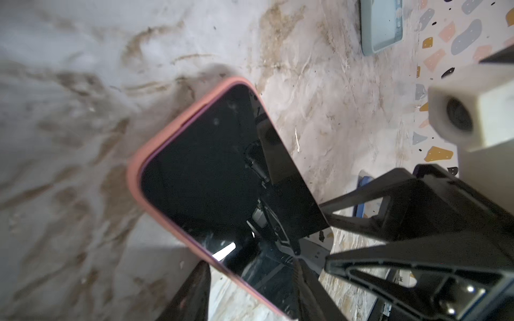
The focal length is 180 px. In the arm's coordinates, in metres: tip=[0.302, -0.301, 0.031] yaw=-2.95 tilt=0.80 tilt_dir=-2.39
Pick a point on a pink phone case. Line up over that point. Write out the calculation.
Pink phone case: at (136, 172)
Spot straight below the gripper: (244, 267)
Gap right in the image ≈ -0.047 m
Gap up in the image ≈ 0.051 m
Image right, in the arm's axes = (cos(yaw), sin(yaw)) = (cos(-2.95), sin(-2.95)) = (-0.982, -0.190)
Image up, in the arm's axes = (-sin(yaw), cos(yaw)) = (0.190, -0.982)
Move = gap right * image right + gap up * image up = -0.047 * (-0.982, -0.190) + 0.051 * (0.190, -0.982) = (0.056, -0.041) m
New position = tip + move = (0.302, -0.301) + (0.056, -0.041) = (0.358, -0.342) m
Distance to move = sqrt(0.056^2 + (-0.041)^2) = 0.069 m
Lined up already (within 0.02 m)? 0.069 >= 0.02, so no
